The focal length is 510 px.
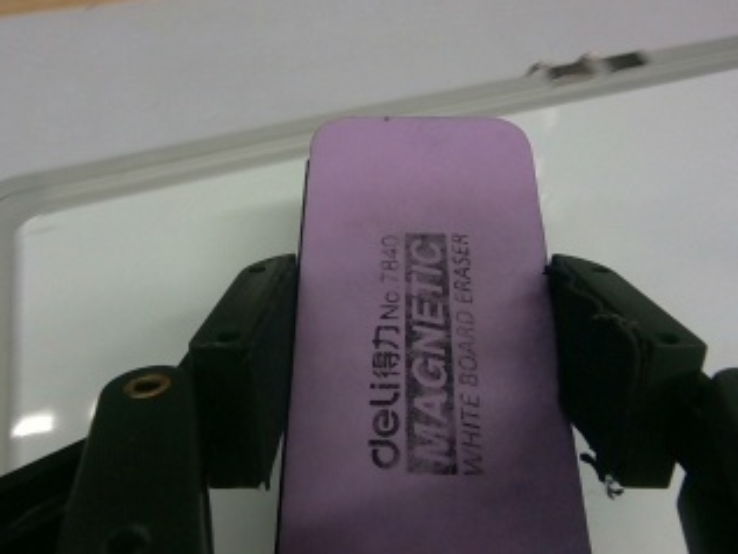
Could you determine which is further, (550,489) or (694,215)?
(694,215)

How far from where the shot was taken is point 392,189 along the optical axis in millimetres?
100

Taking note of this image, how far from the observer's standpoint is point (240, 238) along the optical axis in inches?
6.48

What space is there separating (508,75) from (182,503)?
21.6 cm

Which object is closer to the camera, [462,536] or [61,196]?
[462,536]

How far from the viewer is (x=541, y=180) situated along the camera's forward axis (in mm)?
180

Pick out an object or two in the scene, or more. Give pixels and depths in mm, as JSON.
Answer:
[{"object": "eraser", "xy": [422, 336], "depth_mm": 87}]

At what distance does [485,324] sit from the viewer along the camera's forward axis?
3.46 inches

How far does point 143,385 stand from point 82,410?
0.287 feet

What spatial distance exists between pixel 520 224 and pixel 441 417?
0.134ft

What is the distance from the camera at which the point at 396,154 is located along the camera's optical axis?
0.341ft

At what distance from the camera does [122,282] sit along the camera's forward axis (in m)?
0.156

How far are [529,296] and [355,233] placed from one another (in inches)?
1.34

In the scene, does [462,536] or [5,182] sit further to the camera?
[5,182]

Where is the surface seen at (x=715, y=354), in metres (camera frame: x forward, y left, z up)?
(0.149, -0.104, -0.023)

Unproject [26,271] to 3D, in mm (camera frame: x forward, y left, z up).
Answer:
(156, 106, 2)

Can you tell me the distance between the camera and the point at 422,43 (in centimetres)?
22.7

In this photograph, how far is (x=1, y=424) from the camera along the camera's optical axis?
133 mm
